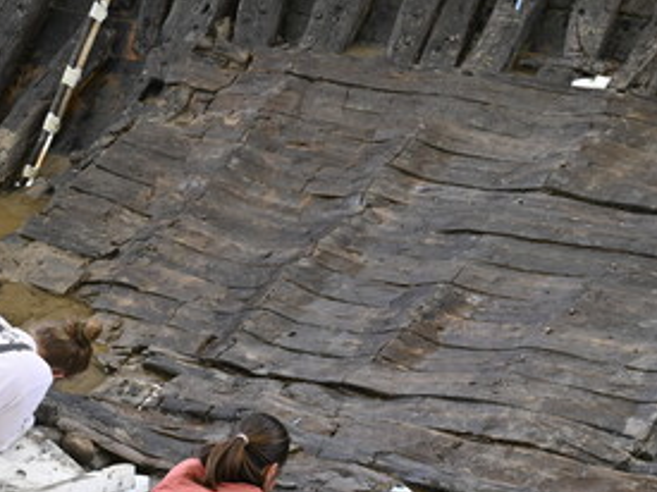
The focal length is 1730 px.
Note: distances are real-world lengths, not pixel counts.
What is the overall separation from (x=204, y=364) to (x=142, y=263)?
3.61 ft

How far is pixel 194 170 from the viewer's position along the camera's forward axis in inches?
391

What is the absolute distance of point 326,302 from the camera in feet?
28.5

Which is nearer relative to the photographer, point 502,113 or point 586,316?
point 586,316

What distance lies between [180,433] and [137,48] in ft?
13.5

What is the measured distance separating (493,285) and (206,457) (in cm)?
268

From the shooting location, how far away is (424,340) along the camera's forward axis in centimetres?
823

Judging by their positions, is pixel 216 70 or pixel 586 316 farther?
pixel 216 70

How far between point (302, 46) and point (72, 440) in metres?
4.02

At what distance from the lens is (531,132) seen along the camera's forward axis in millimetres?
9530

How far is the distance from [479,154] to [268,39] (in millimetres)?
1861

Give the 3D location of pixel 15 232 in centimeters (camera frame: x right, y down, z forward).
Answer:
(-181, -8, 991)

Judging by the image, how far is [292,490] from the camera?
23.1 ft

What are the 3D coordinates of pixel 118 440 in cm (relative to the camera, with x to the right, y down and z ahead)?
(-91, 84, 743)

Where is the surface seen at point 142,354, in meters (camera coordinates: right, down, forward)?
(-0.93, 0.54, 8.60)

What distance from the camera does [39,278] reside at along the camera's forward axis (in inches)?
372

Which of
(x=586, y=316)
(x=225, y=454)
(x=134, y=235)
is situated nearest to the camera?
(x=225, y=454)

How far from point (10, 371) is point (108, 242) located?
9.57 ft

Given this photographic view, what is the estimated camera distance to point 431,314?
8368 millimetres

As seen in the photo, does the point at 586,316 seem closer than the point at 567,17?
Yes

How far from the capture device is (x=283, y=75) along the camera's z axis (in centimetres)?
1037

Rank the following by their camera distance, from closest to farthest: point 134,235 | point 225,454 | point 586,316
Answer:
point 225,454 < point 586,316 < point 134,235

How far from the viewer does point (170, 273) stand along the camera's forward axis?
923cm
